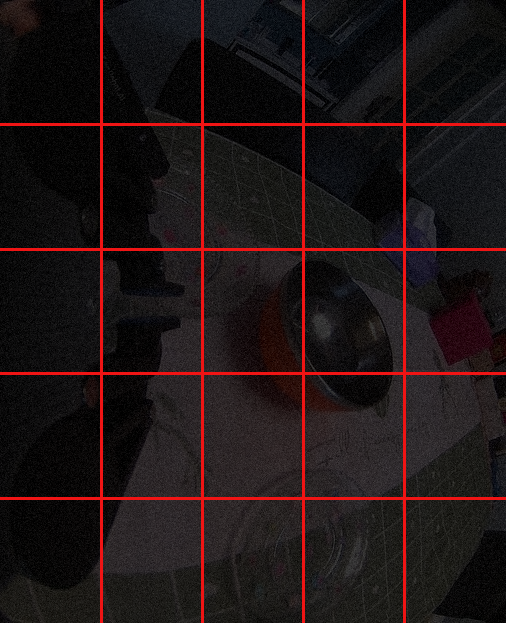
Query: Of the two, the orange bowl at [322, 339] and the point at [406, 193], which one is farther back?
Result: the point at [406, 193]
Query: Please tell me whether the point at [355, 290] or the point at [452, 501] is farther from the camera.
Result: the point at [452, 501]
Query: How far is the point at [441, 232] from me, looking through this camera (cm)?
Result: about 70.5 cm
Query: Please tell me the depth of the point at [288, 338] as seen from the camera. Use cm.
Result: about 18.4 cm
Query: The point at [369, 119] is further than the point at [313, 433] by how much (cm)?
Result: about 122.8 cm
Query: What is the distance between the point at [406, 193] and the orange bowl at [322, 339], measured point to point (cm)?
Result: about 56.7 cm
